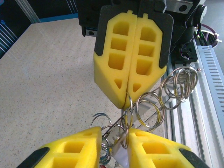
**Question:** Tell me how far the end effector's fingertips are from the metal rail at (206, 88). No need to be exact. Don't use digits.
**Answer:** thirty-four centimetres

